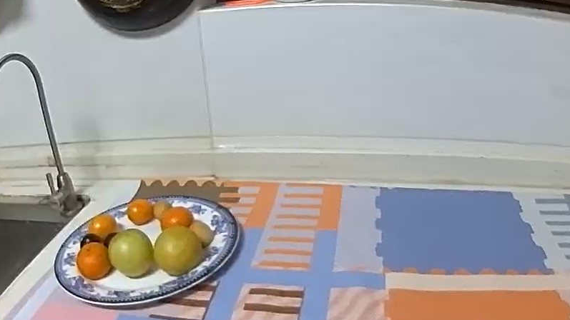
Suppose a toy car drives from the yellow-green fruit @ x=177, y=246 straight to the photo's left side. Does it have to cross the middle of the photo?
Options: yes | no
no

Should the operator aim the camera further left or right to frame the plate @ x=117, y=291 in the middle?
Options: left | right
left

